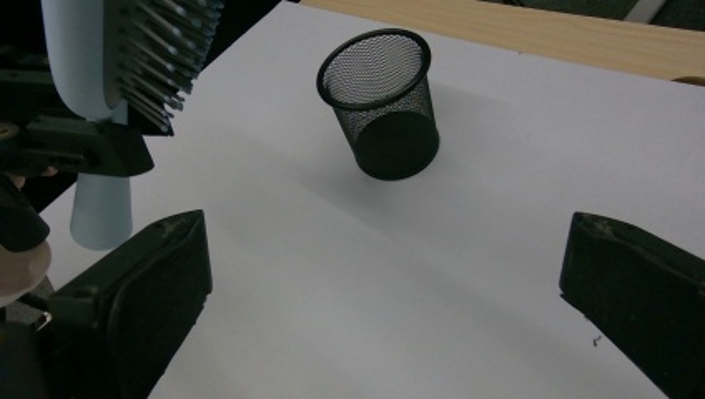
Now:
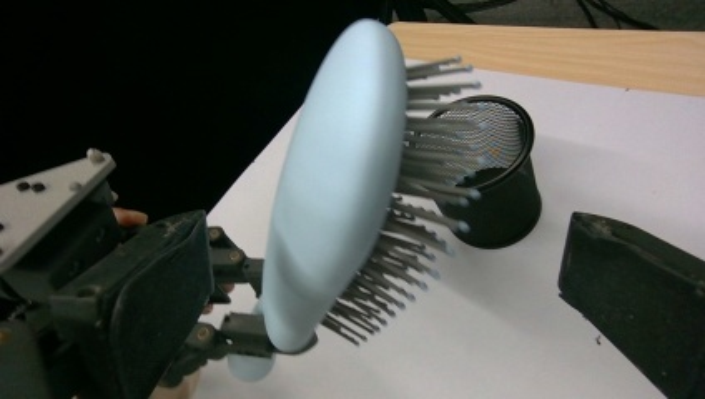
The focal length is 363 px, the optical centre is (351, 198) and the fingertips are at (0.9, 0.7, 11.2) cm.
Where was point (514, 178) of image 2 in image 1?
[417, 119]
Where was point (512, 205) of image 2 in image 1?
[413, 144]
